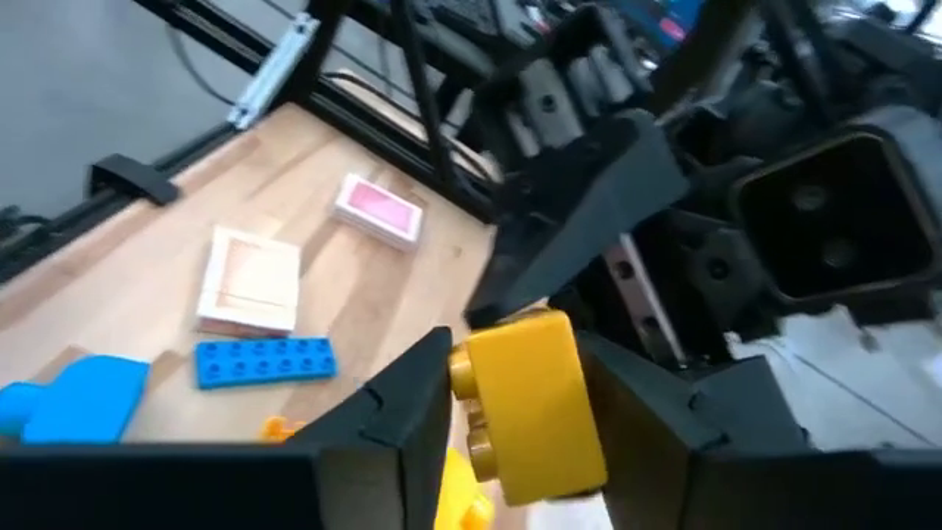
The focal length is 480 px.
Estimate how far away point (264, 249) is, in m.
0.405
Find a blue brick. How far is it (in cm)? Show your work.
Position in the image: (237, 362)
Endpoints: (196, 366), (334, 359)
Apparent size = √((334 - 196)² + (366 - 359)²) = 138 px
Real size ≈ 9.5 cm
Distance = focal length × real size / apparent size = 480 × 9.5 / 138 = 33.0 cm
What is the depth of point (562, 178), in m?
0.150
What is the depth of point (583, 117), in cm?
16.2
